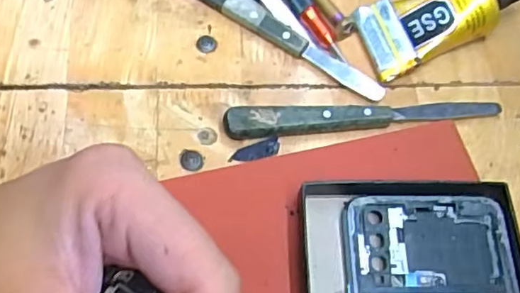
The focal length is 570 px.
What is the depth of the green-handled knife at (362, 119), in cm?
29.2
